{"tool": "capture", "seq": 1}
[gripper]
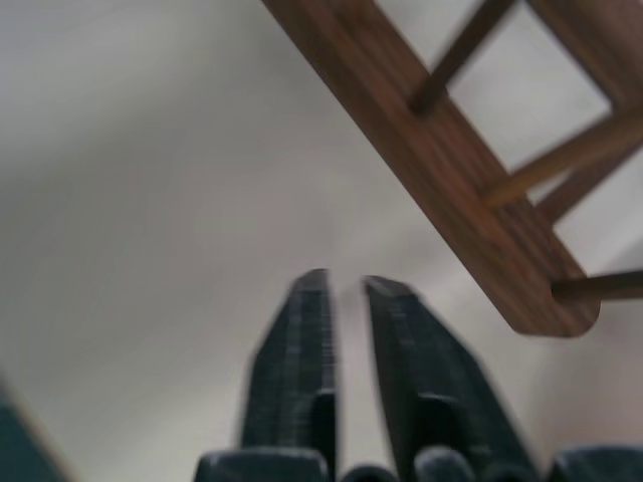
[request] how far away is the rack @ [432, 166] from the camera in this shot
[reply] Approximately 12.3 cm
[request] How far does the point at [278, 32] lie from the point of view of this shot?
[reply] Approximately 15.4 cm
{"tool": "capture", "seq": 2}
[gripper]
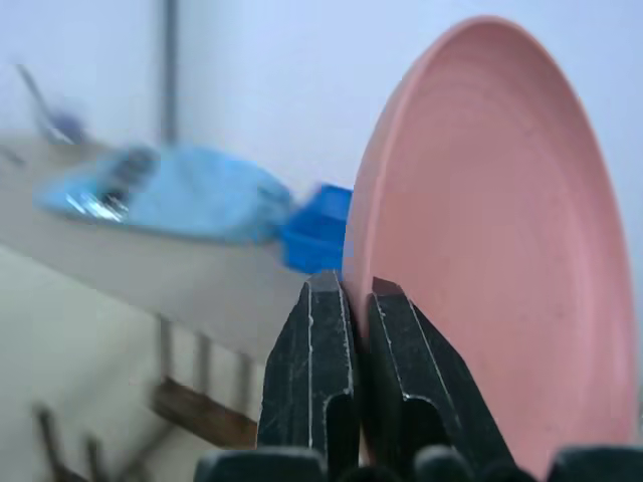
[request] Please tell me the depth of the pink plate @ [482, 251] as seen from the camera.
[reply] Approximately 14.9 cm
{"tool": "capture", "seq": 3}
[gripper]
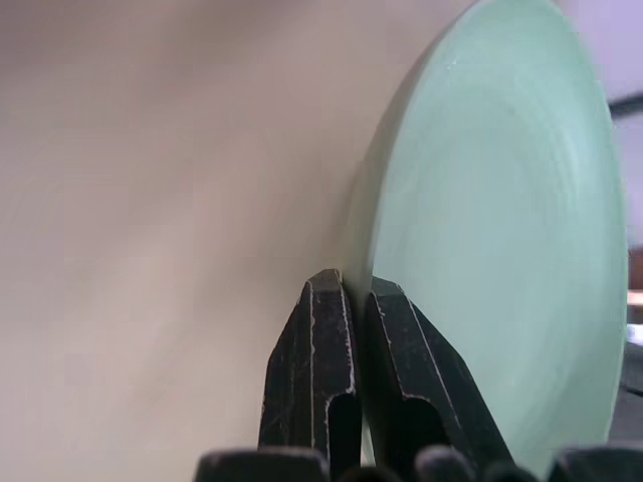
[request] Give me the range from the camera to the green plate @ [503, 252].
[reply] Approximately 16.0 cm
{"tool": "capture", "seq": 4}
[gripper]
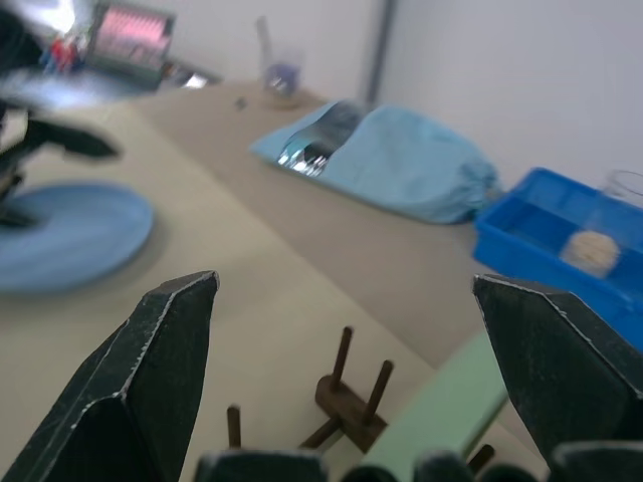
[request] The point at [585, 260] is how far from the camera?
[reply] Approximately 50.5 cm
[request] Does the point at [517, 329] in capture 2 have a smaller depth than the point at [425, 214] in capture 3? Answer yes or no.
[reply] No
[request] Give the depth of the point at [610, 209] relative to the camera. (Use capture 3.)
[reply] Approximately 19.3 cm
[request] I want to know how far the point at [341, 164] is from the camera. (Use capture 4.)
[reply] Approximately 60.5 cm
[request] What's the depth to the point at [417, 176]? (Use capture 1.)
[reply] Approximately 12.8 cm
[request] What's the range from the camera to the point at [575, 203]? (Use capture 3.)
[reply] Approximately 18.8 cm
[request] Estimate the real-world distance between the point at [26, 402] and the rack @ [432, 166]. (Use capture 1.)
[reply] Approximately 13.9 cm
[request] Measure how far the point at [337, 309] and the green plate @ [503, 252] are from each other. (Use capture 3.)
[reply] Approximately 11.3 cm
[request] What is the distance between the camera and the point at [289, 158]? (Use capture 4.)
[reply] Approximately 61.2 cm
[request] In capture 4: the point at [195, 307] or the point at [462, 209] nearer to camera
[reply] The point at [195, 307]
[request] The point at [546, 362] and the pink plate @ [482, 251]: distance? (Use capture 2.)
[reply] Approximately 6.3 cm
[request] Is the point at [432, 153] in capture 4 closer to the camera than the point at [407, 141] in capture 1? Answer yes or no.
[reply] No
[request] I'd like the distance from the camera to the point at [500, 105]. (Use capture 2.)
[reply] Approximately 15.3 cm
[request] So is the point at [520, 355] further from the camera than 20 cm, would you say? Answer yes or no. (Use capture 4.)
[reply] No
